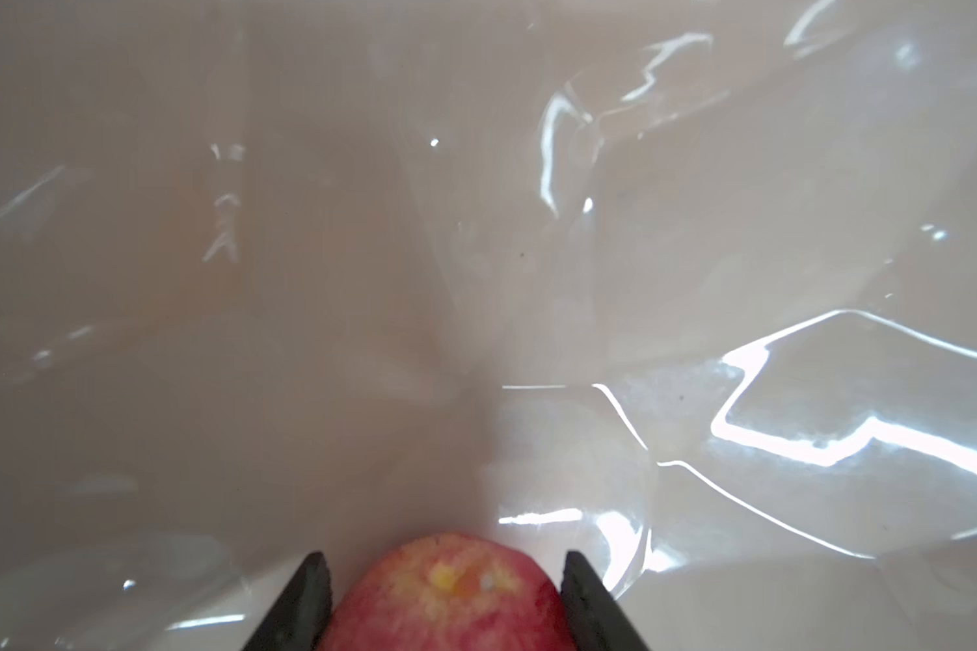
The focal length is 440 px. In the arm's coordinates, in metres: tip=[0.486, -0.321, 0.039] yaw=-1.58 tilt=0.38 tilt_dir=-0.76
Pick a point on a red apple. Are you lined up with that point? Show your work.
Red apple: at (447, 637)
Where the gripper would land: (448, 575)
Error right in the image: about -0.006 m
Error up in the image: about 0.008 m, after correcting for the viewing angle (in raw pixels, the point is below the landing spot)
Image right, in the arm's axes = (cos(yaw), sin(yaw)) = (cos(-1.58), sin(-1.58)) = (-0.009, -1.000)
Image up, in the arm's axes = (-sin(yaw), cos(yaw)) = (1.000, -0.009)
Move = error right * image right + error up * image up = -0.006 * (-0.009, -1.000) + 0.008 * (1.000, -0.009) = (0.008, 0.006) m
Goal = tip + move = (0.486, -0.321) + (0.008, 0.006) = (0.494, -0.315) m
Length of the move = sqrt(0.008^2 + 0.006^2) = 0.010 m
Lined up (within 0.02 m)? 0.010 < 0.02, so yes
